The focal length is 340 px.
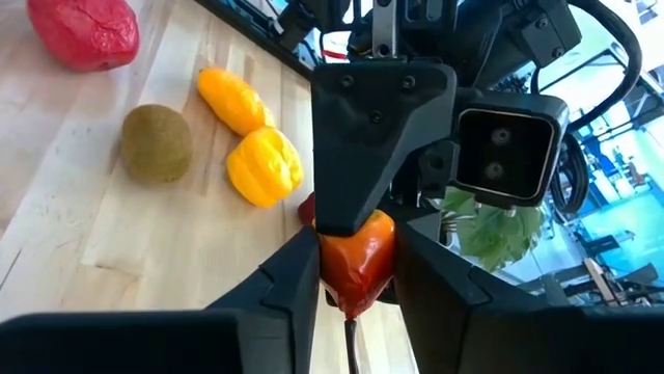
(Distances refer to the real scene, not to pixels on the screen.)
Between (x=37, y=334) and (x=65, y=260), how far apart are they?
0.849ft

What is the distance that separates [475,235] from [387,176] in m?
0.342

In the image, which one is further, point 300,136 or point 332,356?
point 300,136

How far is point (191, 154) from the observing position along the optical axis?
0.306 metres

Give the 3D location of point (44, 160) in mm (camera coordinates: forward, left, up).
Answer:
(257, 220, 19)

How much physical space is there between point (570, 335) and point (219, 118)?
42.4 cm

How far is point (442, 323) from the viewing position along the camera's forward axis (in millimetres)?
69

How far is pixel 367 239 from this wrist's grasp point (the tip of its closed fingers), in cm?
1.4

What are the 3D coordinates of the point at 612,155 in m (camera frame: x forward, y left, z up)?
(3.851, -3.243, 0.341)

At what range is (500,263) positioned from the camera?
0.442 m

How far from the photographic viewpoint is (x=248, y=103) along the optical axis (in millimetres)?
397

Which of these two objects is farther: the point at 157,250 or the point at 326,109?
the point at 157,250

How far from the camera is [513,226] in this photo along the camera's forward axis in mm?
404

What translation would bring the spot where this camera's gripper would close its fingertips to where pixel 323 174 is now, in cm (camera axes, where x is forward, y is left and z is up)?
(0.2, 1.3, 2.2)

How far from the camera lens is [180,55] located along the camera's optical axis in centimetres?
42.1

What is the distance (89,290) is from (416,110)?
0.834 feet

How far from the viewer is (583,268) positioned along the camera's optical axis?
94.25 inches

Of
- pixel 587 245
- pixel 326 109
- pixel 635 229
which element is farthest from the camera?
pixel 587 245

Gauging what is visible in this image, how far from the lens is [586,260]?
2.317 m

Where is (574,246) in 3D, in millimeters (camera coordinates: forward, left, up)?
(4349, -3160, -798)

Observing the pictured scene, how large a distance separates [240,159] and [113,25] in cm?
15.9

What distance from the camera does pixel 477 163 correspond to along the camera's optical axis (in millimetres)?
177

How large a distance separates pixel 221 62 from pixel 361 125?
41.1 cm

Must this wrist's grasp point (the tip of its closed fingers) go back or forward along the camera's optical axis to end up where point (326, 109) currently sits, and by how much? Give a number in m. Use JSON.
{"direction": "forward", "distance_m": 0.026}

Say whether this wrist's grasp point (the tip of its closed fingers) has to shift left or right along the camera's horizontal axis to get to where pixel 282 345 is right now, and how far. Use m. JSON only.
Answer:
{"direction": "left", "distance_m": 0.019}

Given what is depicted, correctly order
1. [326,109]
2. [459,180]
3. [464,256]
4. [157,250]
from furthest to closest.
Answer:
[464,256] > [157,250] > [459,180] > [326,109]

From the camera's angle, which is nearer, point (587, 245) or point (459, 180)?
point (459, 180)
